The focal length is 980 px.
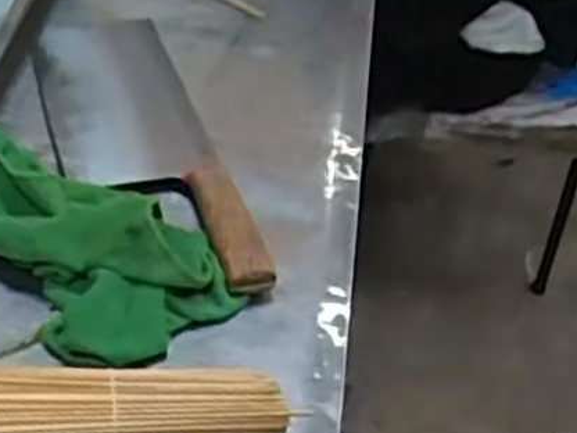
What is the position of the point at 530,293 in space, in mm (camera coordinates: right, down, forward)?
(362, 116, 1488)

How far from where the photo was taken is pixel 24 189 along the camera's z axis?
0.621 m

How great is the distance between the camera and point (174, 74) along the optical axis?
2.603 feet

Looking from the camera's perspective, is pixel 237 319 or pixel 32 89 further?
pixel 32 89

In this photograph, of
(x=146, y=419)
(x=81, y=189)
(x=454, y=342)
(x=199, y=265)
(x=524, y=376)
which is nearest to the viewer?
(x=146, y=419)

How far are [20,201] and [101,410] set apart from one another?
180mm

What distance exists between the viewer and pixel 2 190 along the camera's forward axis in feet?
2.097

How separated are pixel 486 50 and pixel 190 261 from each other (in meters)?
0.764

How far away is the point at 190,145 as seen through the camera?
717mm

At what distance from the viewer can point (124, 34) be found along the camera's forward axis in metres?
0.832

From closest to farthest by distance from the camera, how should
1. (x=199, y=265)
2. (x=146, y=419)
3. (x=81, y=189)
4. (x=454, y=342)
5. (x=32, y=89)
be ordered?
(x=146, y=419) → (x=199, y=265) → (x=81, y=189) → (x=32, y=89) → (x=454, y=342)

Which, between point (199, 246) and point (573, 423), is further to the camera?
point (573, 423)

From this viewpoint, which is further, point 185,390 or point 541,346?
point 541,346

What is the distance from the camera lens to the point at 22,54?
2.613 ft

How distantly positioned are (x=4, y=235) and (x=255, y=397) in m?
0.197

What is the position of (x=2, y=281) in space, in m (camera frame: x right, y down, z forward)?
(-0.181, 0.041, 0.605)

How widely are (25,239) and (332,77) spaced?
1.084 ft

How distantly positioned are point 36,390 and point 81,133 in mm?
253

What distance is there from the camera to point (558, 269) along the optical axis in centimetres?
153.2

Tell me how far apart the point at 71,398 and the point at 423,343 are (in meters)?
1.134

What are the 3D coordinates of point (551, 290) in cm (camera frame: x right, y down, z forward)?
(40.1, 11.4, 151.8)

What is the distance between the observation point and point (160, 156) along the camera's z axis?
692 mm

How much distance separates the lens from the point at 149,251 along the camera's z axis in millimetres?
569
